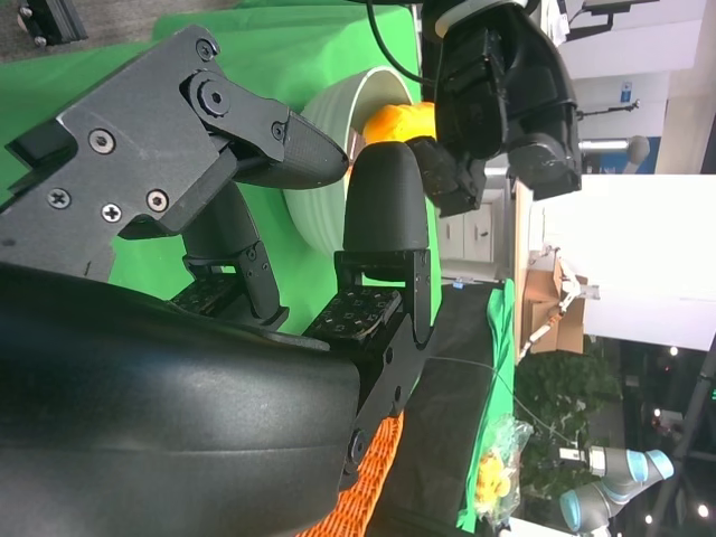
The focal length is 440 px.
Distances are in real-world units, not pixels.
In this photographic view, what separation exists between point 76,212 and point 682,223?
2.517m

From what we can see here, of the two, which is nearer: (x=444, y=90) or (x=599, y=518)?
(x=444, y=90)

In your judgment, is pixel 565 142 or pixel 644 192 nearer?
pixel 565 142

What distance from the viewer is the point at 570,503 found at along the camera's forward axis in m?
1.397

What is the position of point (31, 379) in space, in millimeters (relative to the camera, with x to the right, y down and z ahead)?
(-46, 16, 59)

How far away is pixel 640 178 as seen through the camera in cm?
204.8

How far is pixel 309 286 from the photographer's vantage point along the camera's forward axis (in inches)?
18.70

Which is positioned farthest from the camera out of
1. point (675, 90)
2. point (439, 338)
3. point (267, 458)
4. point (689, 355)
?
point (689, 355)

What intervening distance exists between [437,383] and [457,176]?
916 mm

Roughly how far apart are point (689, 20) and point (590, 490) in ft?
11.434

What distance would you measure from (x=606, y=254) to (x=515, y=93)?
2269 mm

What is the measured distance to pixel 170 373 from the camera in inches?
2.72

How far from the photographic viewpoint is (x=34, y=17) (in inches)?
29.26

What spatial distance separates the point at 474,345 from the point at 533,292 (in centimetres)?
116.2

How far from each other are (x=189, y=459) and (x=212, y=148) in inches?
2.81

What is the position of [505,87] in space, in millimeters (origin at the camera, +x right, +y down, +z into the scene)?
(93, -118, 284)

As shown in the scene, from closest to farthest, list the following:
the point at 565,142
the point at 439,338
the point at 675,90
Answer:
the point at 565,142 < the point at 439,338 < the point at 675,90

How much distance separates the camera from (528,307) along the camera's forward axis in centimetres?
221.8

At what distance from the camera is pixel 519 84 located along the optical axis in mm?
288

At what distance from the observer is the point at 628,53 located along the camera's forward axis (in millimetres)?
3359

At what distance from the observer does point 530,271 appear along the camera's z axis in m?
2.297

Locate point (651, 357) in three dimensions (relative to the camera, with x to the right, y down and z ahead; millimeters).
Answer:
(3235, 1014, 4824)

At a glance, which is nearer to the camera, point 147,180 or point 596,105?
point 147,180
